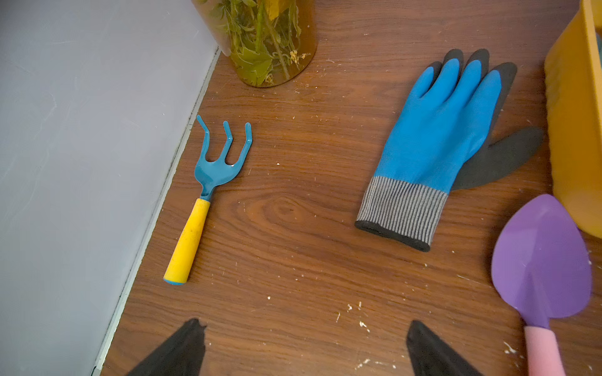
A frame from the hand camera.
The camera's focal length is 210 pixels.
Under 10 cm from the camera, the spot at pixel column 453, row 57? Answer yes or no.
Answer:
no
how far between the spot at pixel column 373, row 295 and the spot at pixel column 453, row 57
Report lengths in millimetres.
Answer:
280 mm
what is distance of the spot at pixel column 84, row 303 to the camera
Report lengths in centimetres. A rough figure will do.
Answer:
27 cm
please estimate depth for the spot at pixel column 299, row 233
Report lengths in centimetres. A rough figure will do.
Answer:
26 cm
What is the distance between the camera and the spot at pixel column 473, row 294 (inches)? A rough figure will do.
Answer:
8 in
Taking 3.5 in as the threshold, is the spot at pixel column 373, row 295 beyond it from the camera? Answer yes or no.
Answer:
yes
